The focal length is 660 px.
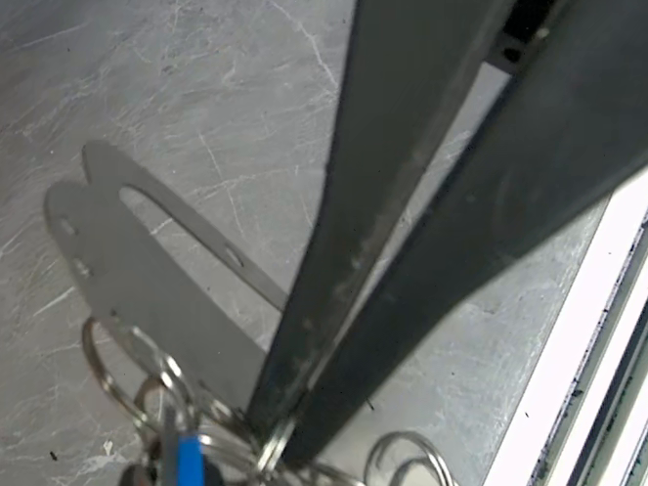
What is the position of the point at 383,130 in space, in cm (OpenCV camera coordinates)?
(0.7, -1.4, 8.7)

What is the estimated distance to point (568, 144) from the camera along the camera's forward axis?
8.3 centimetres

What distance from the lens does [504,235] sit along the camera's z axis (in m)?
0.087

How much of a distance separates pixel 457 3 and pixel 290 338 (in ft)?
0.155

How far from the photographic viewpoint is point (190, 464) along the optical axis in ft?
0.274

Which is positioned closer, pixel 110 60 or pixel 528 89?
pixel 528 89

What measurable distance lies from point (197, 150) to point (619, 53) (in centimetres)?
37.3

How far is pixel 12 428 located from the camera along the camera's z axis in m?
0.417

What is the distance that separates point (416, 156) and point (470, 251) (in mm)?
12

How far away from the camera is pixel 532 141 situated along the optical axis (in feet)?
0.273

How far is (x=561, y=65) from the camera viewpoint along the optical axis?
81 millimetres

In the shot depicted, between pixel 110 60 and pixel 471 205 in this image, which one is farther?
pixel 110 60

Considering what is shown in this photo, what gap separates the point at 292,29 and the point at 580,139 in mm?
380

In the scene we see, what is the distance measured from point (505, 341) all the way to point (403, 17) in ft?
1.219

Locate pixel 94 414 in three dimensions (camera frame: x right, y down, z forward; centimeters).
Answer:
(-14.9, 10.2, 42.0)

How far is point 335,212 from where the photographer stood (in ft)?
0.297

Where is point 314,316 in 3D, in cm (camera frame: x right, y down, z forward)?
(-0.2, 0.9, 9.5)

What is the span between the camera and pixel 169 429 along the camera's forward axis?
8.8cm

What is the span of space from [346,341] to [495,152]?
1.19 inches

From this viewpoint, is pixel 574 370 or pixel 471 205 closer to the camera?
pixel 471 205

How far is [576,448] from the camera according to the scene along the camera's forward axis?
443 mm
